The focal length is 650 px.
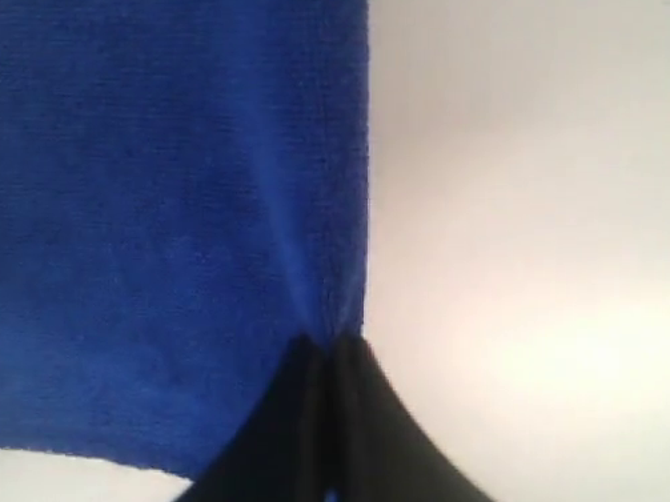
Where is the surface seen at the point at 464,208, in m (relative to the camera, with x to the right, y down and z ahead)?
(0.035, -0.012, 0.177)

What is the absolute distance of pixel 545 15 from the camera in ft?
0.557

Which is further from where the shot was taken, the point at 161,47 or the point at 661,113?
the point at 661,113

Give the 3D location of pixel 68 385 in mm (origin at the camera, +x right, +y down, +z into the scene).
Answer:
(-64, 32, 159)

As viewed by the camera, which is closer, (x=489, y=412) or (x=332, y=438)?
(x=332, y=438)

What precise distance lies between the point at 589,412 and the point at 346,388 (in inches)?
5.04

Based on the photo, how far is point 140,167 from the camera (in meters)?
0.147

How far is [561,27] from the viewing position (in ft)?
0.563

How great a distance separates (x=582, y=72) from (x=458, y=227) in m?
0.053

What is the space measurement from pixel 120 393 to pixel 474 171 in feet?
0.349

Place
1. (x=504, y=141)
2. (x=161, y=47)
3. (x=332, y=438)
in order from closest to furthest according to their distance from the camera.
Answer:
(x=332, y=438)
(x=161, y=47)
(x=504, y=141)

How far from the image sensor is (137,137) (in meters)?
0.144

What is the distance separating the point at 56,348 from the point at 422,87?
4.35 inches

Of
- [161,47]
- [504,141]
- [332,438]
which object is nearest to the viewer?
[332,438]

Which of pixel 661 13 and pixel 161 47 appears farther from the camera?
pixel 661 13

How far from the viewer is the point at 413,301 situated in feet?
0.590

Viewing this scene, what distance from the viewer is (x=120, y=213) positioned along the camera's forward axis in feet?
0.493

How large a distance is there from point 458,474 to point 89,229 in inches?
4.17

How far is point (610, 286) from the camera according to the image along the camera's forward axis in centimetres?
19.2

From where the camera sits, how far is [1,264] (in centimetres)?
15.0

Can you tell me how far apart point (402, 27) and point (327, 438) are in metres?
0.107

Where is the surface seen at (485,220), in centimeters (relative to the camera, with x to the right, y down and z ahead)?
(4.1, -0.8, 18.0)

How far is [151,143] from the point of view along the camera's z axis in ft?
0.475
